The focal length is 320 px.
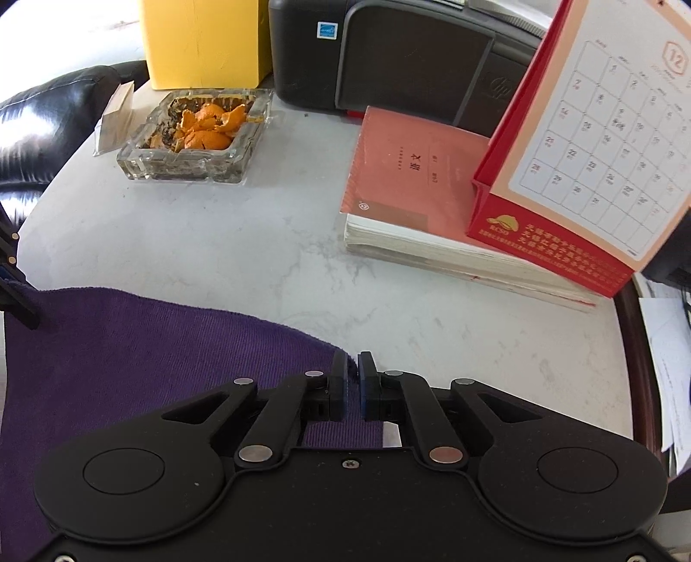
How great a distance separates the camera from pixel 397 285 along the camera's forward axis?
0.25 meters

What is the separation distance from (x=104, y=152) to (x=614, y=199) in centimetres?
51.7

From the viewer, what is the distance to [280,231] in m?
0.26

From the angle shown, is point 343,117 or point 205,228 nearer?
point 205,228

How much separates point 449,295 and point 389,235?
0.07 meters

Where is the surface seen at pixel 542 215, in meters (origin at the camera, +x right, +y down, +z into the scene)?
(0.143, -0.049, 0.204)

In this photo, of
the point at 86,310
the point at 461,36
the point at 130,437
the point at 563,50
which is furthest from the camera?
the point at 461,36

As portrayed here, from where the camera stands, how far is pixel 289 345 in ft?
0.68

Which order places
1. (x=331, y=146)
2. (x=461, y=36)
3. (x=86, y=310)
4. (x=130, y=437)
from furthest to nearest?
(x=331, y=146), (x=461, y=36), (x=86, y=310), (x=130, y=437)

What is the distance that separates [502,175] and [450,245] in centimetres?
6.6

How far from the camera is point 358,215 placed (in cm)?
23.4

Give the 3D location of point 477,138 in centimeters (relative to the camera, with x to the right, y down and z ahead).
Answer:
(14.1, -15.9, 31.3)

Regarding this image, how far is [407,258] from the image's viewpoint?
0.25 metres

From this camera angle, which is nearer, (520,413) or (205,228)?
(520,413)

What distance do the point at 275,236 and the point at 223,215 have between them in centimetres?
5.2

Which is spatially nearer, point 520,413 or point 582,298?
point 520,413

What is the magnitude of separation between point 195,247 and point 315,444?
17.6 centimetres

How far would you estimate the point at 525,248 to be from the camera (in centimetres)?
23.0

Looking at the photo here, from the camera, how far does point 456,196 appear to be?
0.864 ft

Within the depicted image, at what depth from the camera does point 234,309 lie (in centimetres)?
21.9

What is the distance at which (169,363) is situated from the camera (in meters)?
0.19

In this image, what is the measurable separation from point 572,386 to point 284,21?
0.44 meters

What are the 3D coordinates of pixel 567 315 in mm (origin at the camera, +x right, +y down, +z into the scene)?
(207, 31, 254)
